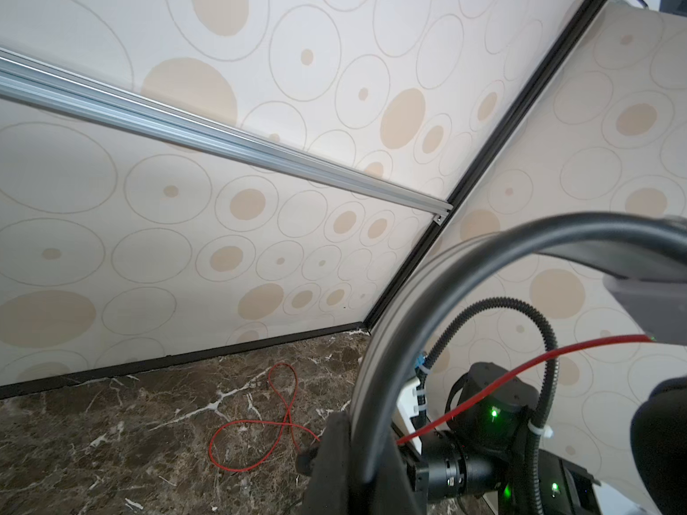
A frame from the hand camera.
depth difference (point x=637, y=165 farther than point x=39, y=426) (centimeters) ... 13.6
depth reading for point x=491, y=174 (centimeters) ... 75.9
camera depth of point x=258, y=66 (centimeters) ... 37.7
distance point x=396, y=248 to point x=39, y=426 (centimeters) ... 74.1
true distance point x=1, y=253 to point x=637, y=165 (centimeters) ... 100.9
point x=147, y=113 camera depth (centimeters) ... 32.2
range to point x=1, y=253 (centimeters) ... 36.4
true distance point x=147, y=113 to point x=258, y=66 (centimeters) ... 14.0
